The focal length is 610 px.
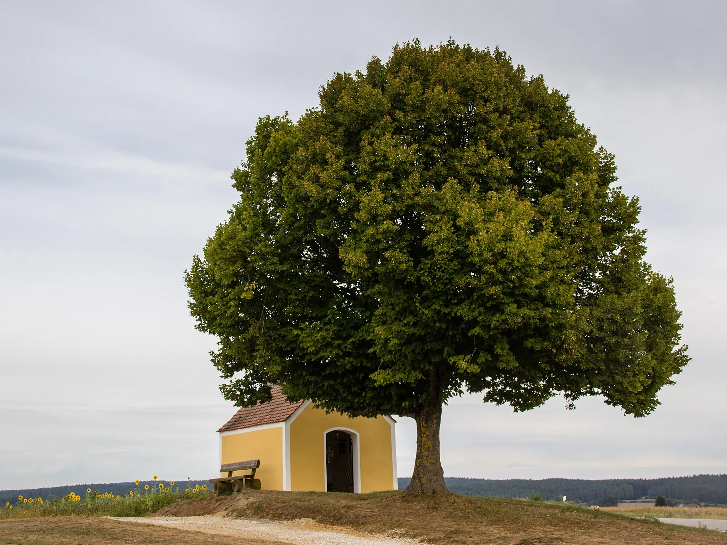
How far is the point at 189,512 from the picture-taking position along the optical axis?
1872cm

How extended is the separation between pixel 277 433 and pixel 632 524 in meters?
12.8

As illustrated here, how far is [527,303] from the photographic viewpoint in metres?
13.6

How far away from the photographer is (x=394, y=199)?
1502 cm

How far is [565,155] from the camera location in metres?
16.4

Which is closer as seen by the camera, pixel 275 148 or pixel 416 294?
pixel 416 294

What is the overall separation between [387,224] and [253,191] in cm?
566

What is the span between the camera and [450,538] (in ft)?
42.4

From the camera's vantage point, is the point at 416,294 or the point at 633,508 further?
the point at 633,508

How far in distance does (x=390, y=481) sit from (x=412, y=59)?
56.6 feet

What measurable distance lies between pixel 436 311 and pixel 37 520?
1075 centimetres

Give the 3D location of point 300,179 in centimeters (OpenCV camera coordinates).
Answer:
(-169, -250, 1628)

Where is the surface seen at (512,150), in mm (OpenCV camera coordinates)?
(4032, -3294, 16368)

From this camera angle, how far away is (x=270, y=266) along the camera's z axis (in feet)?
52.6

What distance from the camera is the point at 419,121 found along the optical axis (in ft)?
53.1

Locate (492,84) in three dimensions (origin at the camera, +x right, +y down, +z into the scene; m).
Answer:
(3.48, -5.09, 16.38)

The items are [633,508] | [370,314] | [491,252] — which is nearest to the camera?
[491,252]

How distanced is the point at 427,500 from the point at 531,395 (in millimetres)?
3982

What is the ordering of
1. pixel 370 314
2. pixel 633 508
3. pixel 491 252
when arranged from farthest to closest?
pixel 633 508 → pixel 370 314 → pixel 491 252

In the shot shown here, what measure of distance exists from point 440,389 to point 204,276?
7.54 meters

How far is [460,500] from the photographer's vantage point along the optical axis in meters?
16.1

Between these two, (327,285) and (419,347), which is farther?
(327,285)

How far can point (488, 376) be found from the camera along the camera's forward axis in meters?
16.6
